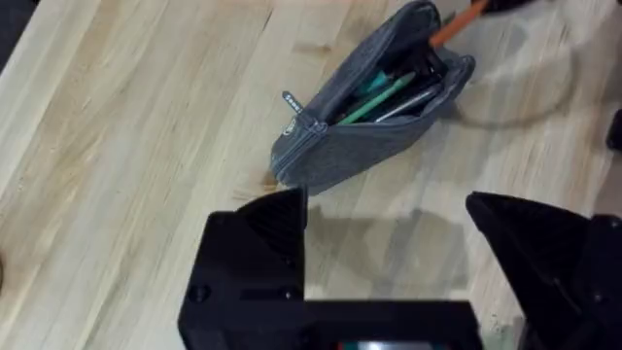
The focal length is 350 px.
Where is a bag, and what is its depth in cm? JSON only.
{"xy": [327, 149], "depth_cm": 33.7}
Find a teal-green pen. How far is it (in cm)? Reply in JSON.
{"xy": [363, 112], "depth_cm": 38.4}
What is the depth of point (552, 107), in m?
0.391
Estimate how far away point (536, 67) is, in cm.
40.1
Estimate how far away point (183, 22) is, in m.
0.457
